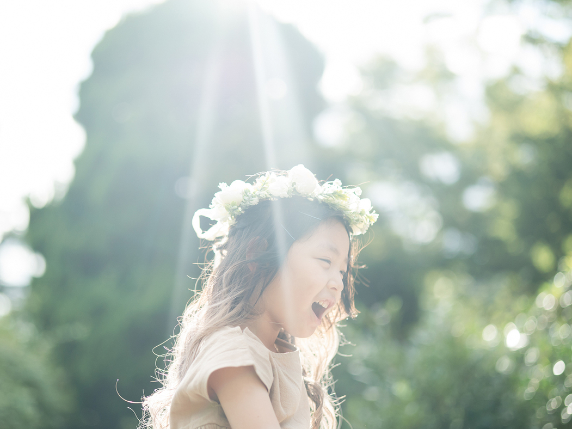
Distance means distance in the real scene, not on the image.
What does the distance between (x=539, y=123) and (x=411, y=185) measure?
4.36m

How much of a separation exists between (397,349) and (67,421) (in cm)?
921

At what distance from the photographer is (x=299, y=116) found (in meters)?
13.3

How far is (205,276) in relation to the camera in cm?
213

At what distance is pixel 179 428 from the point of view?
1489mm

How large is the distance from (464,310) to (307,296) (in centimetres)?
716

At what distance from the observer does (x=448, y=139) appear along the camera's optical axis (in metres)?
17.7

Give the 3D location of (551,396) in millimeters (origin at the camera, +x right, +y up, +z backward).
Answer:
(1698, -1164, -3590)

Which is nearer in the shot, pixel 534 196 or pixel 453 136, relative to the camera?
pixel 534 196

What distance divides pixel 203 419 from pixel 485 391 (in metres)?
3.65

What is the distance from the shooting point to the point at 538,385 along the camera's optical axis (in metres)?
3.75

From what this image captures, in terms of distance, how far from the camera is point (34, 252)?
14070 millimetres

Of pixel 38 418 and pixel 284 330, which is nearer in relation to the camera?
pixel 284 330

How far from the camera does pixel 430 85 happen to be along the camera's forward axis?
56.7ft

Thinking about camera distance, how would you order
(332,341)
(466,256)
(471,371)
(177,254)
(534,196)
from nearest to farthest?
(332,341)
(471,371)
(177,254)
(534,196)
(466,256)

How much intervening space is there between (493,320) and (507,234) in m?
10.6

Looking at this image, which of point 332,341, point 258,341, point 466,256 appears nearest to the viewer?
point 258,341

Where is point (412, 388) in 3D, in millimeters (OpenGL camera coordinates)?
(1132, -1568, -4983)

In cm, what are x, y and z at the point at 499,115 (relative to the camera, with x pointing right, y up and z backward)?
(598, 278, -1560)

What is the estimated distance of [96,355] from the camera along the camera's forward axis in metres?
12.0

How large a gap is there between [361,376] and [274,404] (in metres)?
4.73

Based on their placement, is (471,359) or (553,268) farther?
(553,268)

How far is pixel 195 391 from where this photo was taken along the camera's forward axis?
140cm
